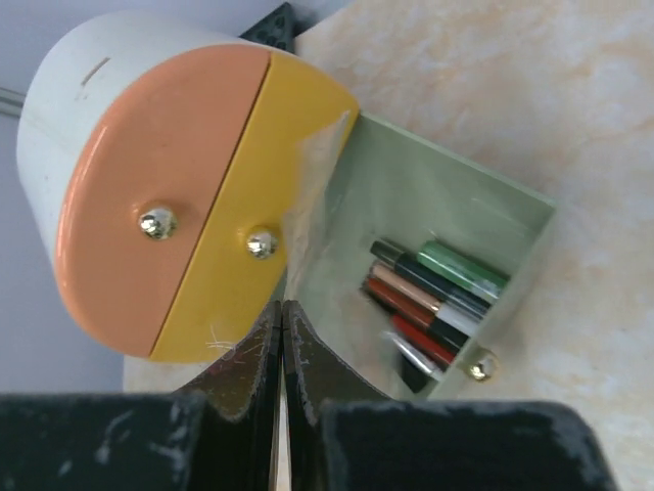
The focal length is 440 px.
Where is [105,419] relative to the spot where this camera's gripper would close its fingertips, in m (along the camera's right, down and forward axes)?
(-0.002, -0.008, -0.117)

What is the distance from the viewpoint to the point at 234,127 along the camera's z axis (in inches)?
9.96

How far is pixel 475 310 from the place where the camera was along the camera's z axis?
0.31m

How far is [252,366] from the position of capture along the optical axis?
8.9cm

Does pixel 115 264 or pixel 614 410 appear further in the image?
pixel 614 410

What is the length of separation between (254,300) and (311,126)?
13.3cm

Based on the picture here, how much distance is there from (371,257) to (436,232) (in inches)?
2.41

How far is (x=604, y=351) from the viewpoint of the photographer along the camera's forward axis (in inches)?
11.07

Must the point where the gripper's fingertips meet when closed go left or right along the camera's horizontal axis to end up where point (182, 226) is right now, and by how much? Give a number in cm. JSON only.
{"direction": "left", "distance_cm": 7.3}

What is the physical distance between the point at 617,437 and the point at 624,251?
0.365 ft

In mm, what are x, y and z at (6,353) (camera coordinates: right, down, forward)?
(-472, 159, 612)

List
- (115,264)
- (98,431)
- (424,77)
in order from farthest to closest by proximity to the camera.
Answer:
(424,77) → (115,264) → (98,431)

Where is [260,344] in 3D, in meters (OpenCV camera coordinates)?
(-0.016, 0.023, 0.102)

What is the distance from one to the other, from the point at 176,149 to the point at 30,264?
0.57m

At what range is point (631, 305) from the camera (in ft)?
0.91

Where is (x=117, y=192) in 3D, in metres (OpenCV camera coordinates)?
(-0.113, -0.028, 0.231)

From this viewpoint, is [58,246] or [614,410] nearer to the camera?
[58,246]

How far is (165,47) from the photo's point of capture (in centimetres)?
23.2

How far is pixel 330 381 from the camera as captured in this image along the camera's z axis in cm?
8.2

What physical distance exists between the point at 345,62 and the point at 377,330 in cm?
26.8

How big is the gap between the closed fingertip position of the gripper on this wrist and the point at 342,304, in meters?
0.24

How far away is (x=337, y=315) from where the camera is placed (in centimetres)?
38.7

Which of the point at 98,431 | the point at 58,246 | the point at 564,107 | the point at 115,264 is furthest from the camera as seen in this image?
the point at 564,107

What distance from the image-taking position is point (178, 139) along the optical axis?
237 mm

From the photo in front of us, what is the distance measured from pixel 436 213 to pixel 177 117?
0.19 meters

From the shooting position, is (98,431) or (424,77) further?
(424,77)

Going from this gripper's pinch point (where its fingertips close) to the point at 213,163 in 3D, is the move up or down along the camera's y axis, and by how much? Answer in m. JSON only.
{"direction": "up", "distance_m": 0.070}
